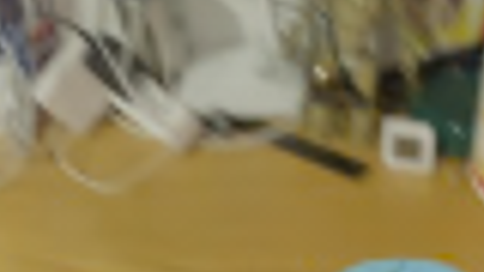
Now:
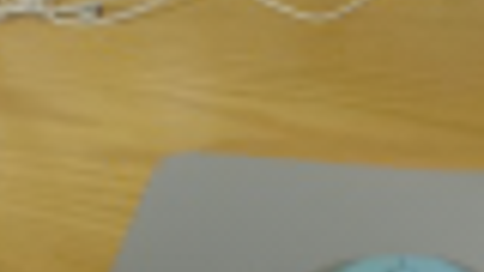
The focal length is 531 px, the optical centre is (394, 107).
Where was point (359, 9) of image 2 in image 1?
[142, 177]
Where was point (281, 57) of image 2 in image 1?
[81, 222]
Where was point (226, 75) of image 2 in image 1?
[46, 237]
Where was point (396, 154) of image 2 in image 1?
out of view
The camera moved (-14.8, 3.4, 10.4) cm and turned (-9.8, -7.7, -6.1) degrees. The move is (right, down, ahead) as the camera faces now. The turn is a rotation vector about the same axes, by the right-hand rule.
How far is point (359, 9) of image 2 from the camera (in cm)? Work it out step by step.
In image 1: (142, 177)
Lens distortion: too large to triangulate
Depth by eye ≈ 37.8 cm
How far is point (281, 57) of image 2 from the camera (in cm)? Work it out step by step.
In image 1: (81, 222)
Lens distortion: too large to triangulate
Depth by eye ≈ 33.3 cm
